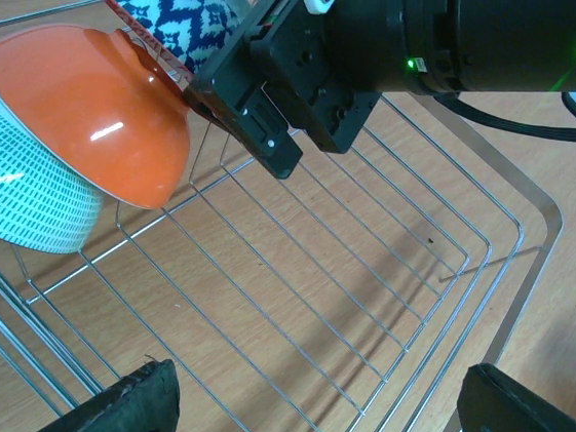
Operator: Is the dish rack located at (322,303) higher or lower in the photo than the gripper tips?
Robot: The dish rack located at (322,303) is higher in the photo.
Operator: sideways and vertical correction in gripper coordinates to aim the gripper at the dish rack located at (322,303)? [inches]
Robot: You'd move 0.1 inches right and 4.4 inches down.
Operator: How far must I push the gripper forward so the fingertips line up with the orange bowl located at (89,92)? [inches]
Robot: 5.1 inches.
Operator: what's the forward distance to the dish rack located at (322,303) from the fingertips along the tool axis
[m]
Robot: 0.199 metres from the fingertips.
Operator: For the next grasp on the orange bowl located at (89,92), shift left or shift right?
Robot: Should be left.
